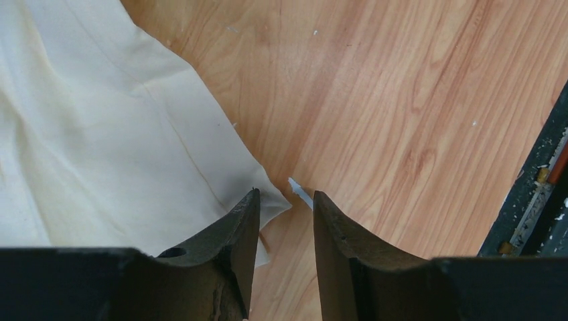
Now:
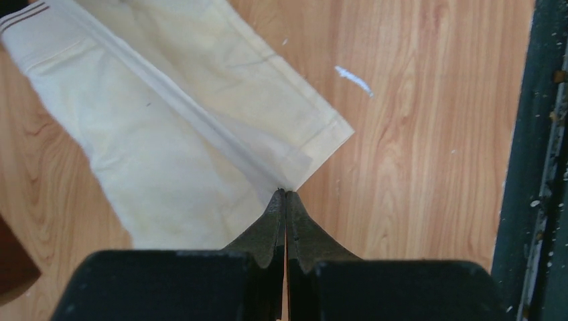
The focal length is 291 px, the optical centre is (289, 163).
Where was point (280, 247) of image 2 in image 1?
on the gripper
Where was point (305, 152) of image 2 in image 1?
hidden
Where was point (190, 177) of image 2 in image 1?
hidden
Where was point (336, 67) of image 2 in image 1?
[290, 178]
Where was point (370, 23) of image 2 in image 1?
[347, 142]
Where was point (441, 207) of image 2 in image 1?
out of view
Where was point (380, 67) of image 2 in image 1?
[342, 196]
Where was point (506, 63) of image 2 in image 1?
[470, 232]
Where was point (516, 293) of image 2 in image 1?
out of view
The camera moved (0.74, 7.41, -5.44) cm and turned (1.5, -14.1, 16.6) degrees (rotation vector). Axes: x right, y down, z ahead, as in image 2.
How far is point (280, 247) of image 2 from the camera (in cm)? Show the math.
Match in image 1: it moves with the camera, so can't triangulate
Depth ≈ 8.0 cm
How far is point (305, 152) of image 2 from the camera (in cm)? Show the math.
Match in image 1: hidden, so can't triangulate
Depth ≈ 21.2 cm
